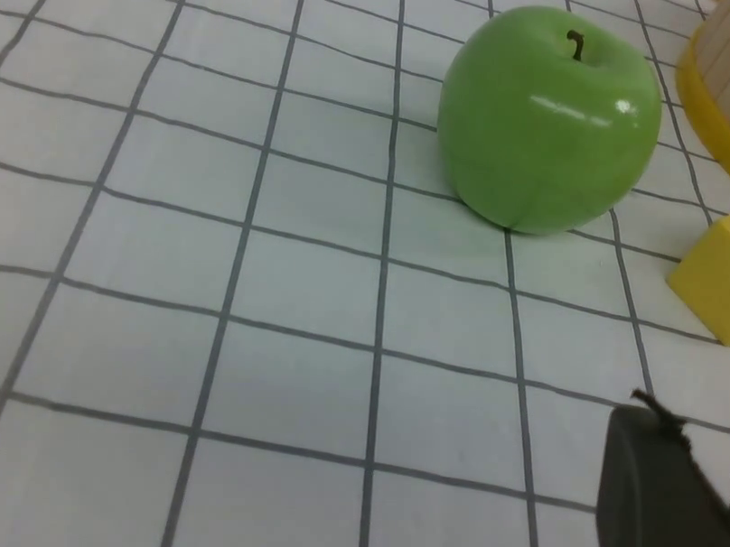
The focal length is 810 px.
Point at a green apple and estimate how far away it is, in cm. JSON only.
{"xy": [549, 118], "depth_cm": 26.4}
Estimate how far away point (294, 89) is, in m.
0.327
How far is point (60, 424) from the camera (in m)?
0.204
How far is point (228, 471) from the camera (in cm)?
20.9
